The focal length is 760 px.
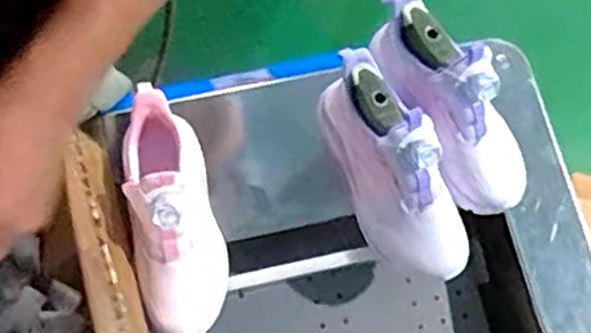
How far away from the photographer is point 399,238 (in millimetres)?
724

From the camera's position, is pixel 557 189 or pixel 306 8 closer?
pixel 557 189

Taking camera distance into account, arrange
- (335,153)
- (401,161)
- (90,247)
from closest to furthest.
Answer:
1. (90,247)
2. (401,161)
3. (335,153)

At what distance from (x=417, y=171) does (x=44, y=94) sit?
1.144 ft

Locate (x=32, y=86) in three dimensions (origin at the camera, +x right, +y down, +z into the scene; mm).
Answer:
(-159, -48, 451)

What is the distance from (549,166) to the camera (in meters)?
0.803

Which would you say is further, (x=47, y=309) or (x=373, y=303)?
(x=373, y=303)

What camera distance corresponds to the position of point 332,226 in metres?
0.772

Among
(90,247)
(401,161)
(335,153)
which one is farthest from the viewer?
(335,153)

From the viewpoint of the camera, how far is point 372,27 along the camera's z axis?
1726mm

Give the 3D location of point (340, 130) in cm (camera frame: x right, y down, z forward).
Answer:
(4.4, -3.5, 74.0)

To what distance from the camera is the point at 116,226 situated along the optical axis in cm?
67.0

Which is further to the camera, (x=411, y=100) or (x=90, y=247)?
(x=411, y=100)

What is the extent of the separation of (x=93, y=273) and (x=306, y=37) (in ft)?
4.008

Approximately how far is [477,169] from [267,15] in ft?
3.560

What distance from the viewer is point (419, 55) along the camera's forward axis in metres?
0.726

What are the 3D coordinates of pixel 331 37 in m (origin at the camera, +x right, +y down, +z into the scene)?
(0.081, -0.293, 1.728)

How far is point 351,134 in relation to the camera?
28.75 inches

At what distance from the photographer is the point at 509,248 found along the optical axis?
775 mm

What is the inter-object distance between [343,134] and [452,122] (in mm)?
103

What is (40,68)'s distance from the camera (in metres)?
0.455

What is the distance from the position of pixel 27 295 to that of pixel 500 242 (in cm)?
46.7

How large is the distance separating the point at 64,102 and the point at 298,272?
36.7cm
